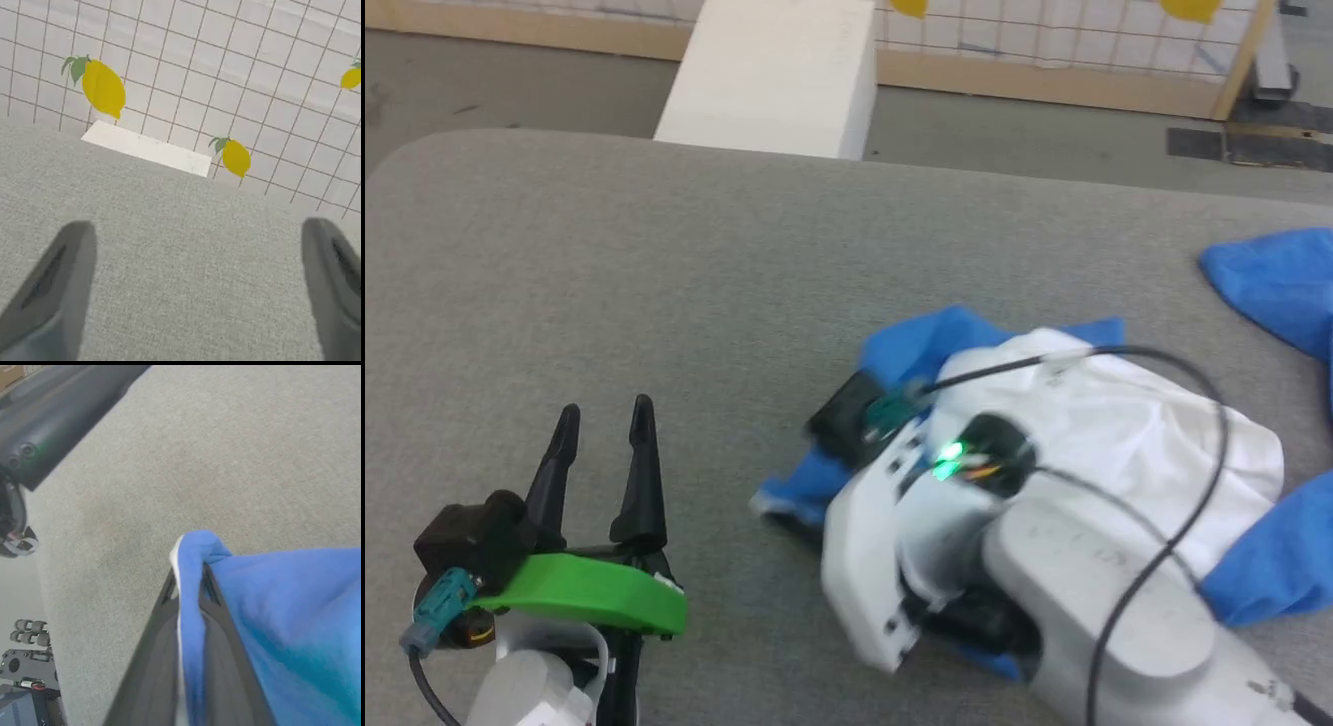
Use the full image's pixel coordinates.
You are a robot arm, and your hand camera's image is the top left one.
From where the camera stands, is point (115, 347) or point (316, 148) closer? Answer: point (115, 347)
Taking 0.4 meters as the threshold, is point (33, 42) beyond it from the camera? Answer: Yes
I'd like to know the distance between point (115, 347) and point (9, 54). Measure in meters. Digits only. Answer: 0.799
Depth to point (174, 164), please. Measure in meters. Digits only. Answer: 0.896
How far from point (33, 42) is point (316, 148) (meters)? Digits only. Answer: 0.516
